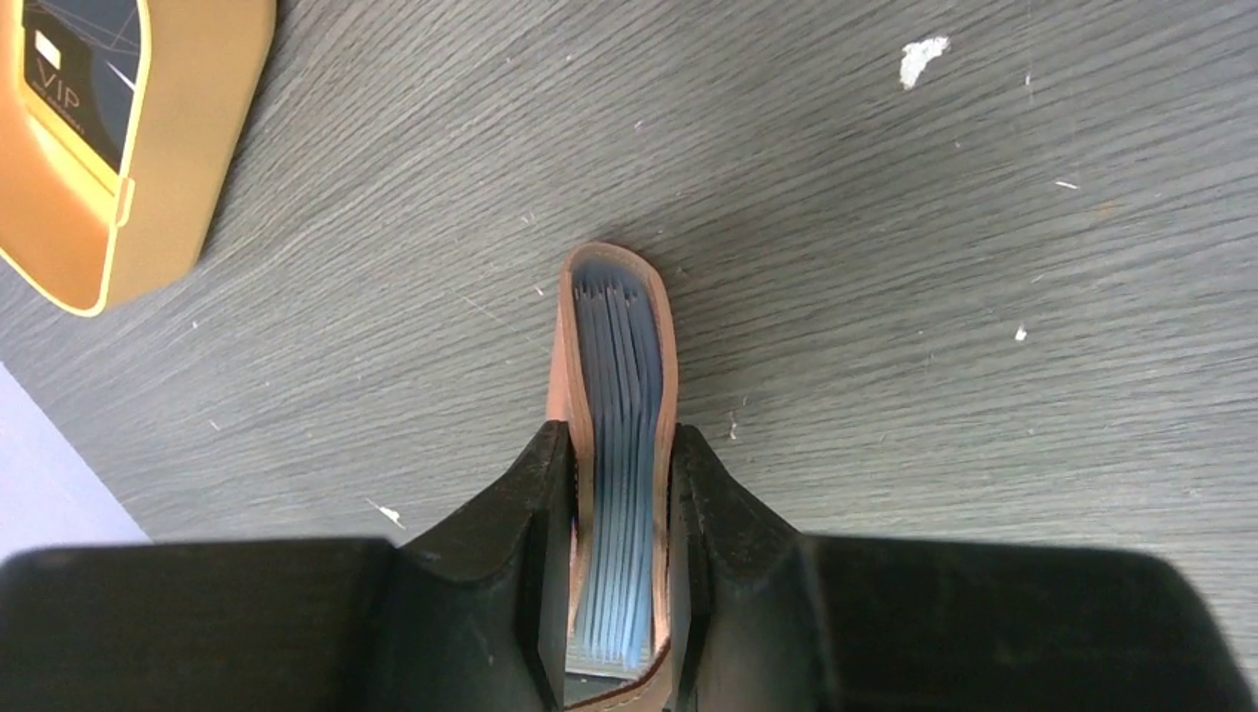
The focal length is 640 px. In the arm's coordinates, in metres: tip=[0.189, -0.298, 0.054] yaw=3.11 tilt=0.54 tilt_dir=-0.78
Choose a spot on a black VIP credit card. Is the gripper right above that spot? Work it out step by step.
Black VIP credit card: pixel (80, 58)
Spot straight below the gripper: (617, 436)
Offset right in the image ≈ -0.223 m
Offset up in the image ≈ 0.071 m
Image right, in the arm's axes = (cos(yaw), sin(yaw)) = (cos(3.11), sin(3.11)) = (-1.000, 0.032)
Image up, in the arm's axes = (-sin(yaw), cos(yaw)) = (-0.032, -1.000)
Move = offset right × image right + offset up × image up = -0.223 × (-1.000, 0.032) + 0.071 × (-0.032, -1.000) = (0.221, -0.078) m
New position = tip + move = (0.189, -0.298) + (0.221, -0.078) = (0.410, -0.376) m
Length of the move = √(0.221² + (-0.078)²) = 0.234 m
Lined up (within 0.02 m)? 0.234 ≥ 0.02, so no
